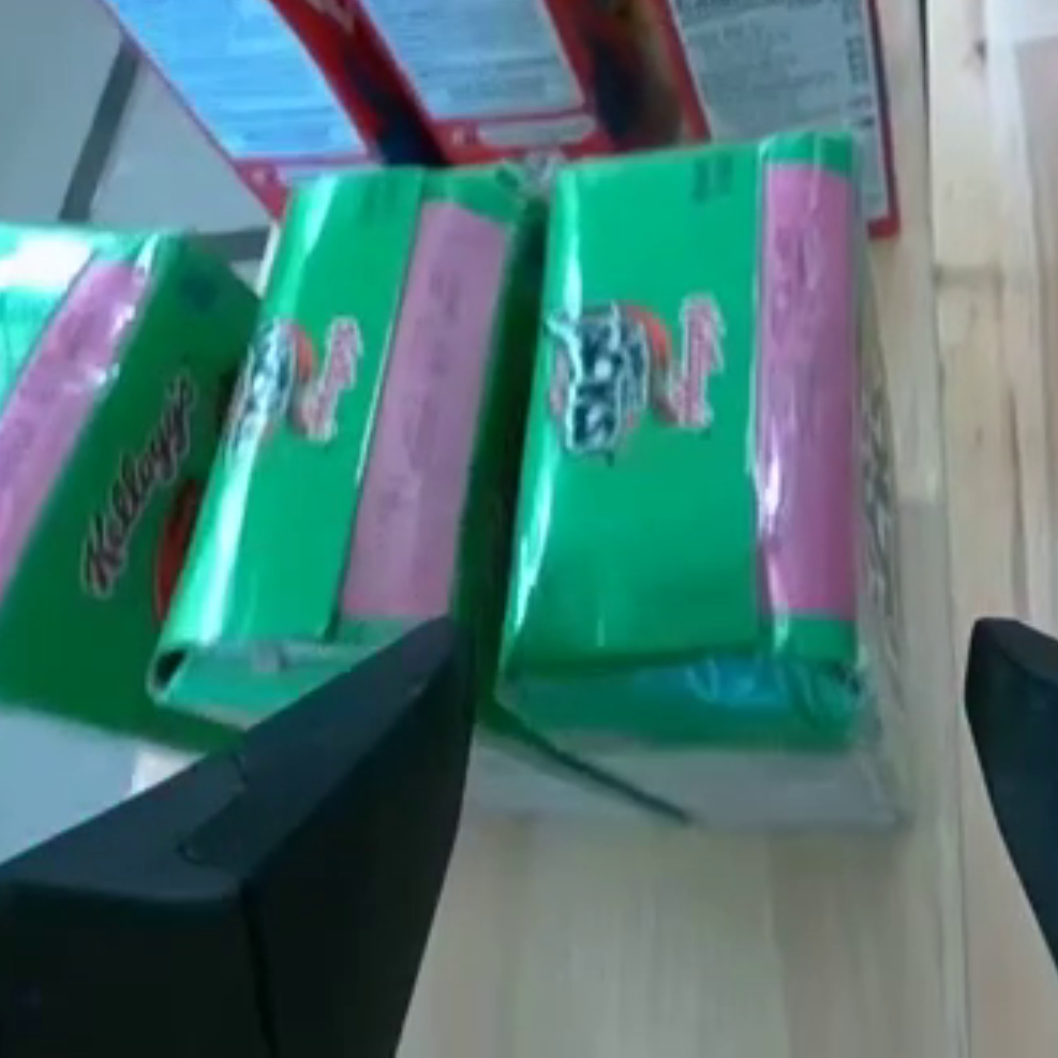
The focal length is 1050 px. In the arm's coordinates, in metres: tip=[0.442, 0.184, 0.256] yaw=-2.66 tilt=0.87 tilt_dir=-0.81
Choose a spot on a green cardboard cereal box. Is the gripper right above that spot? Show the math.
Green cardboard cereal box: at (702, 660)
Going straight down, the gripper lands at: (736, 669)
Offset right in the picture ~ -0.002 m
Offset up in the picture ~ -0.001 m
Picture right, in the arm's axes = (cos(yaw), sin(yaw)) = (cos(-2.66), sin(-2.66)) = (-0.886, -0.463)
Picture up, in the arm's axes = (-sin(yaw), cos(yaw)) = (0.463, -0.886)
Move = offset right * picture right + offset up * picture up = -0.002 * (-0.886, -0.463) + (-0.001) * (0.463, -0.886) = (0.001, 0.002) m
Target = tip + move = (0.442, 0.184) + (0.001, 0.002) = (0.443, 0.186) m
Distance to move = sqrt(0.001**2 + 0.002**2) = 0.002 m
Lined up (within 0.02 m)? 0.002 < 0.02, so yes
